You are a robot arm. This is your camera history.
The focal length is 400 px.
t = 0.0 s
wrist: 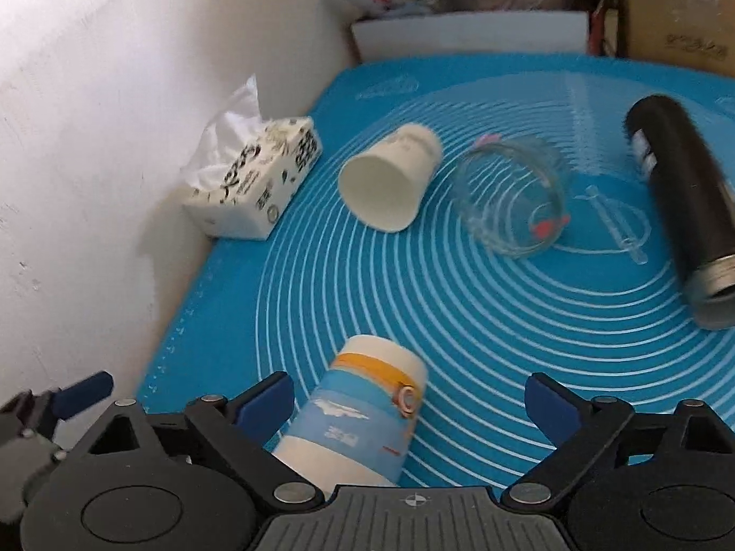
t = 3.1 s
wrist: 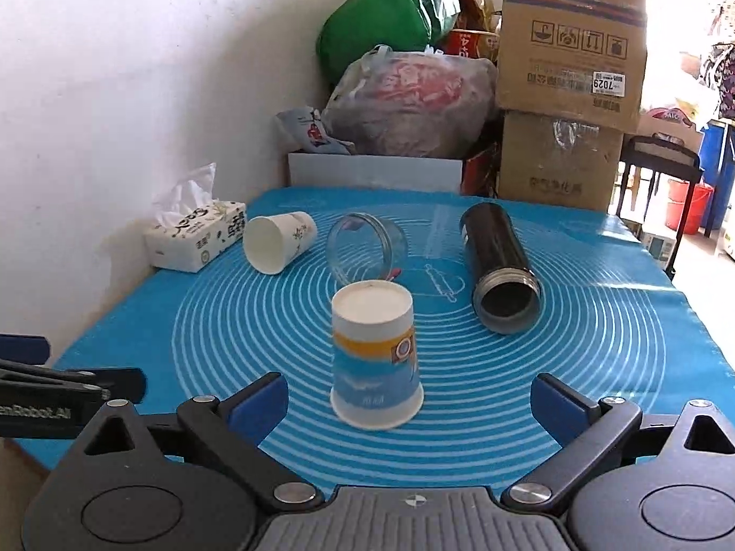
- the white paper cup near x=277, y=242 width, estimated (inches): 2.5
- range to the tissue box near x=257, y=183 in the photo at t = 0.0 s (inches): 12.8
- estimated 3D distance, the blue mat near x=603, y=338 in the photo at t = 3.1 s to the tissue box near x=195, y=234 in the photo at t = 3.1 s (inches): 18.6
